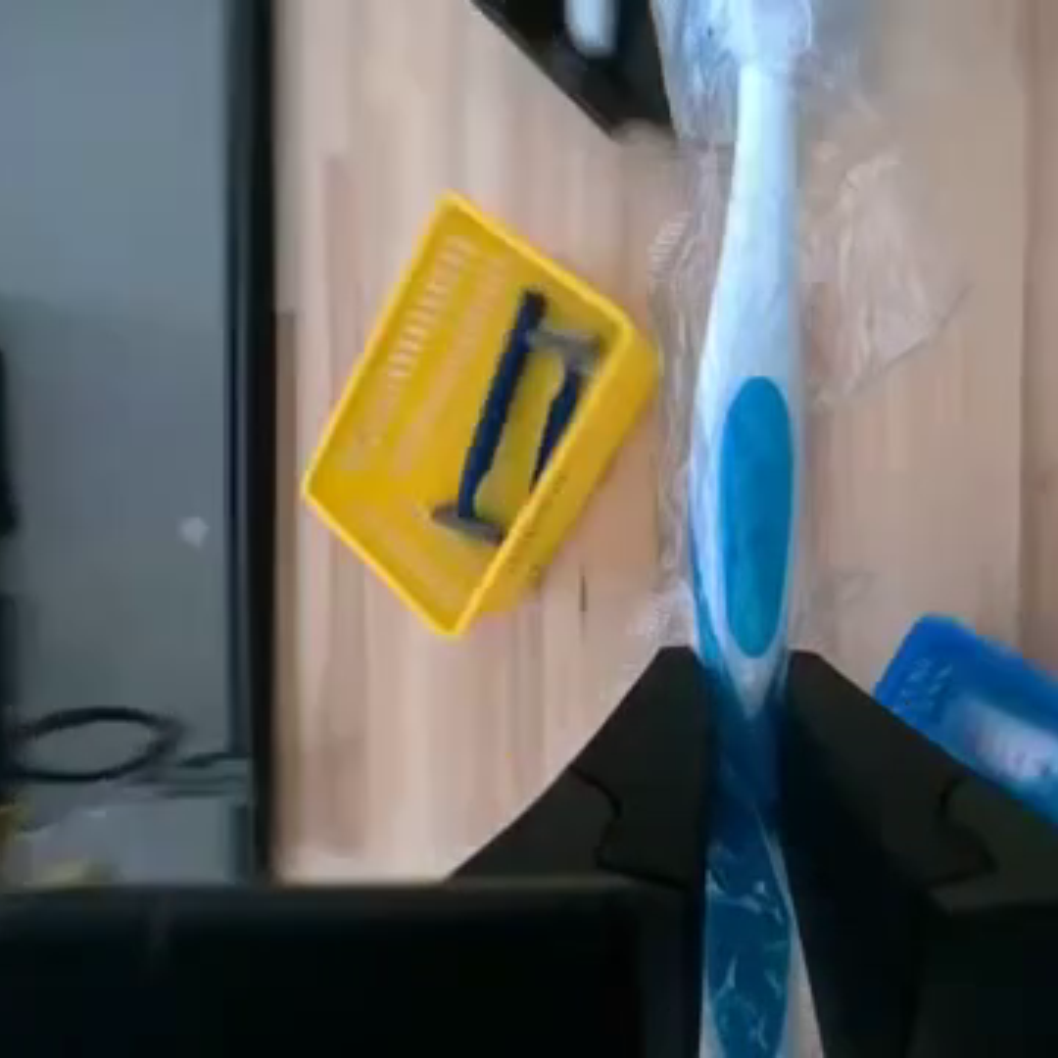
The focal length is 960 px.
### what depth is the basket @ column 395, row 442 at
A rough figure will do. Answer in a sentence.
I'd say 44 centimeters.

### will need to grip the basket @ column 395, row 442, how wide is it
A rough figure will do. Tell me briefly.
About 11 centimeters.

